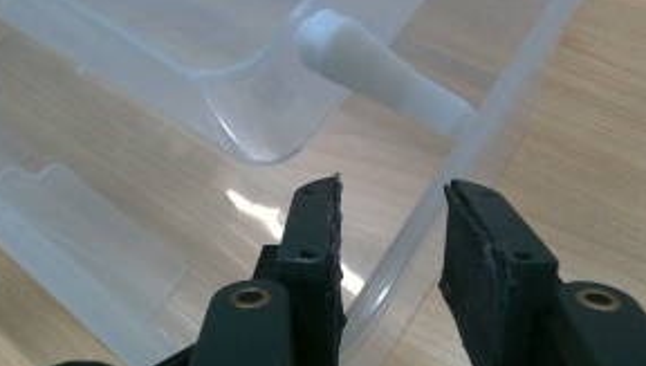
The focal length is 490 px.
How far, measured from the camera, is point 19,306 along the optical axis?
0.743ft

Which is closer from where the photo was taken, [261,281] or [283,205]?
[261,281]

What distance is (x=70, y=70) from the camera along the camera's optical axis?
297 mm

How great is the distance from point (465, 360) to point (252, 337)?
14.0cm

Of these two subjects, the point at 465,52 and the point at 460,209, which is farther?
the point at 465,52

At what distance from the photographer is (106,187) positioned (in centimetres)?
25.0

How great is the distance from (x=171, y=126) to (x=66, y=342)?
0.11m

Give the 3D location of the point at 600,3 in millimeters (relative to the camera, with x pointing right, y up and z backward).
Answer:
(147, 95, -249)

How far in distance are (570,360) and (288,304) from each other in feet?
0.13

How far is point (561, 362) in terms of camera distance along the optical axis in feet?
0.22

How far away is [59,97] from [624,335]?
0.30 metres

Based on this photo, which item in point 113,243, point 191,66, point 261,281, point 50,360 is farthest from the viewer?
point 191,66

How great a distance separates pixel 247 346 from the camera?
0.06 metres

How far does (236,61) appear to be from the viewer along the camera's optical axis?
0.902 feet

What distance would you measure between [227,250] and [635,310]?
17.8 cm

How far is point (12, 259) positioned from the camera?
24.0cm

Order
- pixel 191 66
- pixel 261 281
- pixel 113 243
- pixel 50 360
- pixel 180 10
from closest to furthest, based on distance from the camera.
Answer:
pixel 261 281, pixel 50 360, pixel 113 243, pixel 191 66, pixel 180 10

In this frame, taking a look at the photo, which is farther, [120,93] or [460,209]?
[120,93]

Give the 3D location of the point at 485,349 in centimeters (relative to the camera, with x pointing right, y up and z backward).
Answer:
(2.7, -2.7, -7.8)

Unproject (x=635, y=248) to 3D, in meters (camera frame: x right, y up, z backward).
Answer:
(0.125, -0.026, -0.187)

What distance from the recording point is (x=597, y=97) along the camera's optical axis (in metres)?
0.22

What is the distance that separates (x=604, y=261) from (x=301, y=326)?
0.16 meters

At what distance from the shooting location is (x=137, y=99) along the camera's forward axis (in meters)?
0.27
